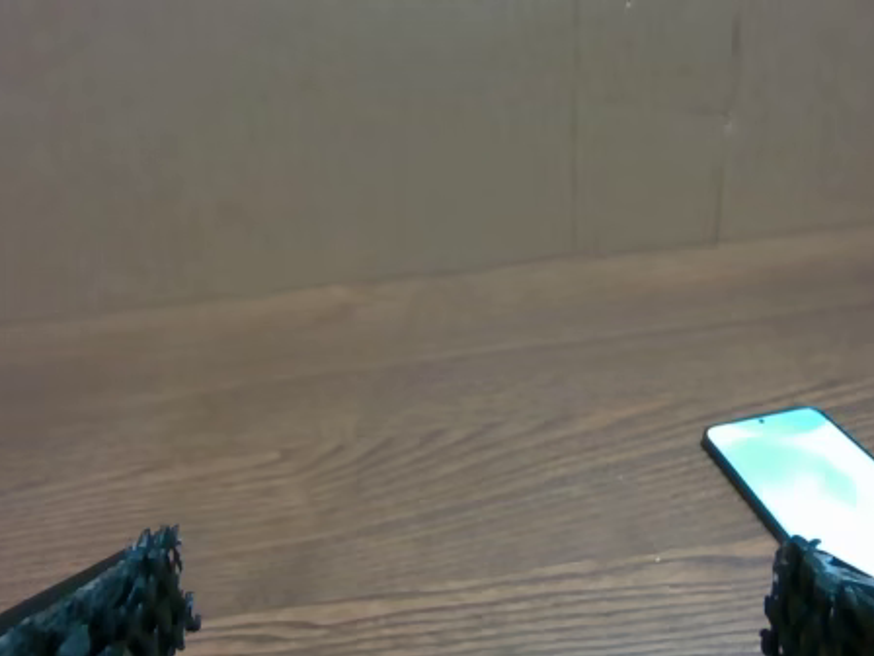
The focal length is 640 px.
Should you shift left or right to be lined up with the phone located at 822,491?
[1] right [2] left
[1]
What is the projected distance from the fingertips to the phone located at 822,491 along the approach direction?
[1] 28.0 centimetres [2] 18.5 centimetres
[2]
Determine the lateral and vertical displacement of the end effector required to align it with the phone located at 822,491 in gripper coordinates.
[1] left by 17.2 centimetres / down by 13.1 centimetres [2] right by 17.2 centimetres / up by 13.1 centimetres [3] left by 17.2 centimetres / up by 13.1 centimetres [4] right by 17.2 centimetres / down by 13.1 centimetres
[4]
